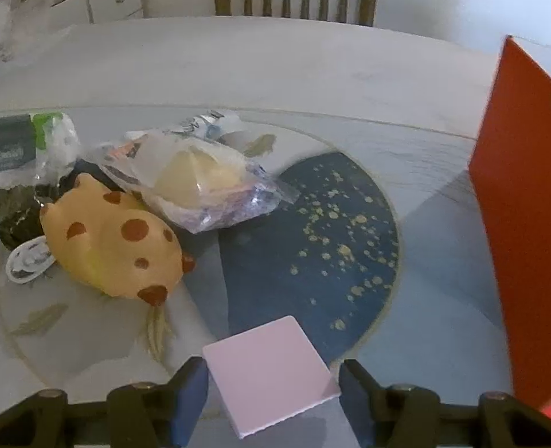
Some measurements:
| the point at <162, 197>/the point at <115, 117> closer to camera | the point at <162, 197> |
| camera-to-spotted toy at <112, 243> distance | 17.7 cm |
| the point at <454, 160> or the point at <507, 415> in front | the point at <507, 415> |
